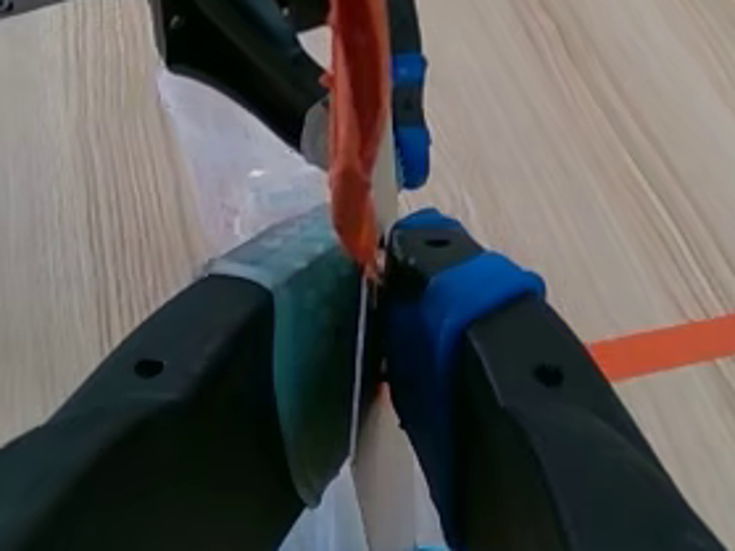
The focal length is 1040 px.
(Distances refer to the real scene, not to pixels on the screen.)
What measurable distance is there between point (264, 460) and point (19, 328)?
14.14 inches

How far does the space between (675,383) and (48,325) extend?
0.260 m

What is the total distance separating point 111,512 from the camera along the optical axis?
0.079 meters

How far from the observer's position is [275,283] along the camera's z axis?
0.342 feet

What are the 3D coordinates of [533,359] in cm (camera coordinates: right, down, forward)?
(1.5, 0.8, 9.2)

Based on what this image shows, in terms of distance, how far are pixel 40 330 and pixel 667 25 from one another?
1.228 ft

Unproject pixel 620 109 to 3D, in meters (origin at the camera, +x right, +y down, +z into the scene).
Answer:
(0.133, -0.087, 0.530)

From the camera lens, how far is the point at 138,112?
1.702ft

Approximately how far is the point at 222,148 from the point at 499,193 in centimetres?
13.5

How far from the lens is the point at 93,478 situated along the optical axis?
0.078 meters

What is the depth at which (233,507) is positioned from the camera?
0.324 ft

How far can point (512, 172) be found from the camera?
0.500 m

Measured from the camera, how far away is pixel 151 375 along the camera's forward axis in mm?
93

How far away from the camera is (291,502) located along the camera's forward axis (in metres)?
0.112

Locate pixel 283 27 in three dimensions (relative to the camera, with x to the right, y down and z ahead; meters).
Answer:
(-0.020, -0.061, 0.257)

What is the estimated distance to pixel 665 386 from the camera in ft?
1.386

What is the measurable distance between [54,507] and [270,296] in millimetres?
34

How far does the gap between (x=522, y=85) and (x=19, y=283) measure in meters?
0.266
